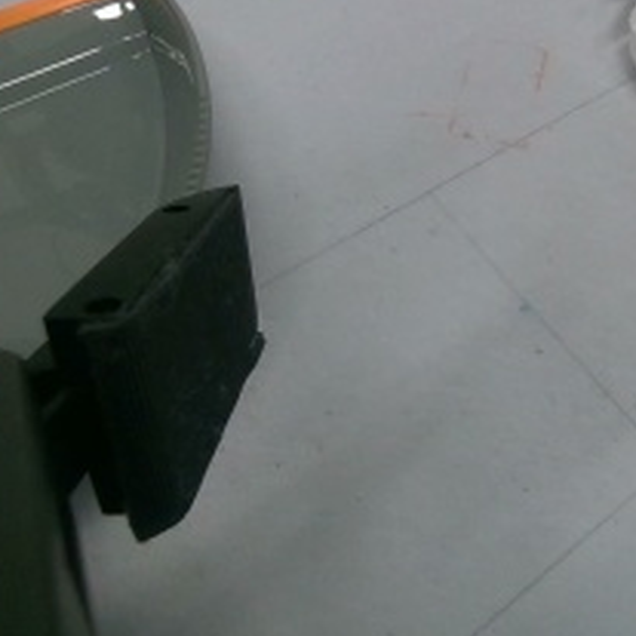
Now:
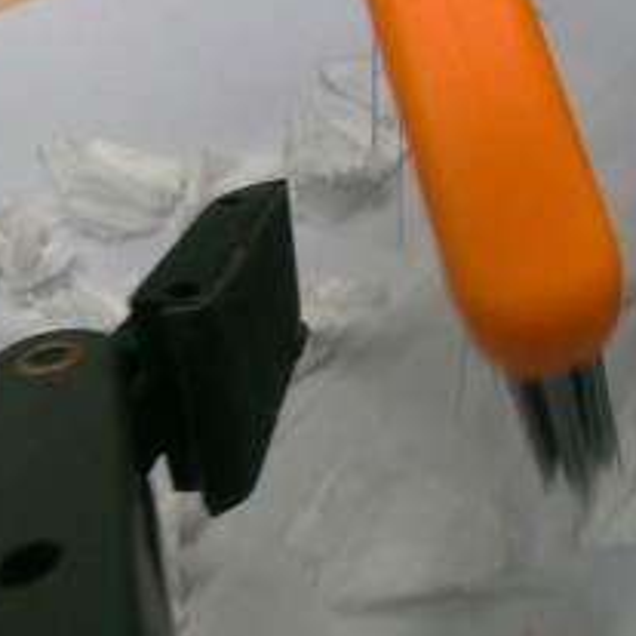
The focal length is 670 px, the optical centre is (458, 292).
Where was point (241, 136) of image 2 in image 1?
out of view
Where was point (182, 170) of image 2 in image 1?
out of view
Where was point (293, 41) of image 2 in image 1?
out of view
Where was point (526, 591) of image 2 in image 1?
out of view
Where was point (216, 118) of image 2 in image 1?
out of view
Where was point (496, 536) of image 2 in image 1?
out of view
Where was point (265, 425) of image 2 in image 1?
on the gripper
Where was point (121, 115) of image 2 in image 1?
out of view
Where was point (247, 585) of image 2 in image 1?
out of view
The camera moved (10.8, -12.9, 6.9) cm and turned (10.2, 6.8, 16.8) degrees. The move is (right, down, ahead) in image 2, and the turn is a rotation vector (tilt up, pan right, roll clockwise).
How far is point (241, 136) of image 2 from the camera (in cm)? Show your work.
In image 1: out of view, so can't triangulate
Depth ≈ 28.1 cm
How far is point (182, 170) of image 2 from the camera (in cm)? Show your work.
In image 1: out of view, so can't triangulate
Depth ≈ 26.2 cm
